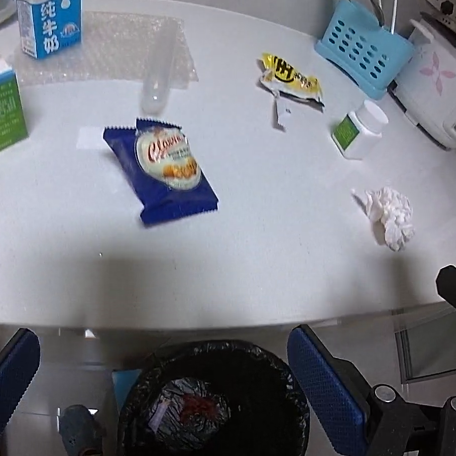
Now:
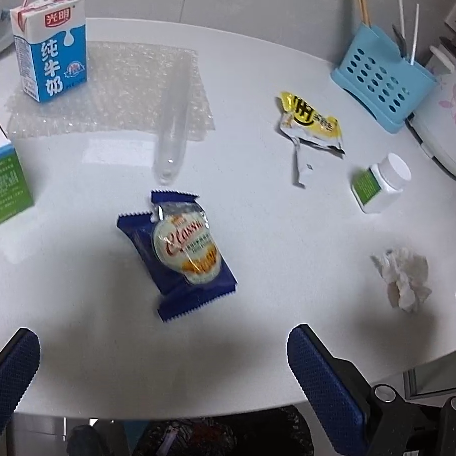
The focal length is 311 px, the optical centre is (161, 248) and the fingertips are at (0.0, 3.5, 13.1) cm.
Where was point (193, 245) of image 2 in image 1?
[174, 154]
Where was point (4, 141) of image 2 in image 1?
[7, 68]
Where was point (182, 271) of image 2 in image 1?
[163, 178]
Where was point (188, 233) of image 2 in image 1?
[169, 144]
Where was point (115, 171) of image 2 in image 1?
[104, 111]
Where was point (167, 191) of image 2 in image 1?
[152, 120]
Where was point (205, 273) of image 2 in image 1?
[185, 179]
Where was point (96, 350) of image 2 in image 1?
[81, 258]
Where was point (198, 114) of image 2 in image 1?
[183, 68]
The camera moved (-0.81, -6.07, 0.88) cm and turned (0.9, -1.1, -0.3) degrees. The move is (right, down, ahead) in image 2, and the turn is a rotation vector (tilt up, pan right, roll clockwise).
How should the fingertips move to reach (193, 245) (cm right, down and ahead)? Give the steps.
In image 1: (174, 154)
Lens distortion: small
Without the rotation = (174, 154) rotated by (-0.9, 1.1, 0.3) degrees = (180, 159)
Parallax in y = 159 - 245 = -86 px
Pixels from centre = 159 - 248 = -89 px
Depth = (focal length * move down - pixels from centre * move ahead) / parallax = (311 * (-6.07) - (-89) * 0.88) / (-86) = (-1887.77 - (-78.32)) / (-86) = -1809.45 / (-86) = 21.0 cm
Right of the camera = (x - centre x) * depth / focal length = (193 - 161) * 21.0 / 311 = 2.2 cm
Down from the camera = (y - centre y) * depth / focal length = (245 - 248) * 21.0 / 311 = -0.2 cm
From the fingertips = (right, down, depth) - fingertips = (2.2, -0.2, 21.0) - (0.0, 3.5, 13.1) = (2.2, -3.7, 7.9) cm
Would the fingertips close on that exact spot? no
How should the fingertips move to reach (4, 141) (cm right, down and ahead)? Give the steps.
In image 1: (7, 68)
Lens distortion: too large to triangulate
Depth by eye ≈ 17.4 cm
Right of the camera ≈ -10.2 cm
Down from the camera ≈ -6.9 cm
From the fingertips = (right, down, depth) - fingertips = (-10.2, -6.9, 17.4) - (0.0, 3.5, 13.1) = (-10.2, -10.4, 4.3) cm
Would the fingertips close on that exact spot? no
